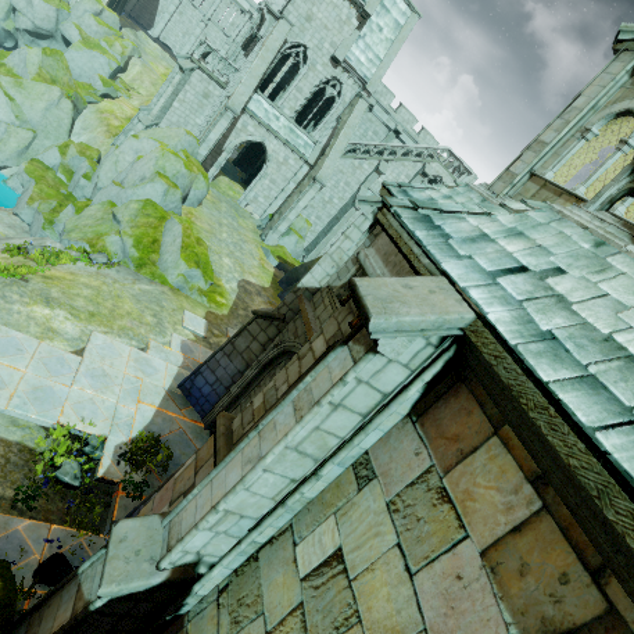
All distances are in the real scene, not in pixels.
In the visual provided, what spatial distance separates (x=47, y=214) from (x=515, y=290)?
85.4ft

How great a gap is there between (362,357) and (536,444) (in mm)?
1594

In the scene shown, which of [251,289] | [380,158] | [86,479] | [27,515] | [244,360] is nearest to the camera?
[27,515]

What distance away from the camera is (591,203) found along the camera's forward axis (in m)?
4.95

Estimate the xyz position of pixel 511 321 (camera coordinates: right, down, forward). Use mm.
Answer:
(1636, 30, 3642)

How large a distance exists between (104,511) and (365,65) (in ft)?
99.9

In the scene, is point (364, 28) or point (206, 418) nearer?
point (206, 418)

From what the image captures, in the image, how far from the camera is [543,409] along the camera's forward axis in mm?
3045

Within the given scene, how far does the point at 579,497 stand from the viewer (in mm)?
2783

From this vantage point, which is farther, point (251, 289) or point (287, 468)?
point (251, 289)

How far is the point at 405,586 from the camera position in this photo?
143 inches

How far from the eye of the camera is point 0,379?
1030 cm

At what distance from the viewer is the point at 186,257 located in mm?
18868

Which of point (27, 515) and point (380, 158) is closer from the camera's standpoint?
point (27, 515)

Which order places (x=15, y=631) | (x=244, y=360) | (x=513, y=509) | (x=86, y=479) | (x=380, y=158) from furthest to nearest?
(x=380, y=158) → (x=244, y=360) → (x=86, y=479) → (x=15, y=631) → (x=513, y=509)

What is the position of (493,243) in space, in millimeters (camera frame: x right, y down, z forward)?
(1969, -823, 4794)

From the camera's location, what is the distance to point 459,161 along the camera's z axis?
1408 inches

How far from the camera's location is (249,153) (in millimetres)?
42021

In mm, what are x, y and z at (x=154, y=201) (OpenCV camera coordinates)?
(-7655, -5522, 21305)

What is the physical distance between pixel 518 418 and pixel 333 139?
29.8 metres

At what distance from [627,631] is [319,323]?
872 centimetres

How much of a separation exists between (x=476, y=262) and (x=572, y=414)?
6.68 ft

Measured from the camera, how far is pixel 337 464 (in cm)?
468
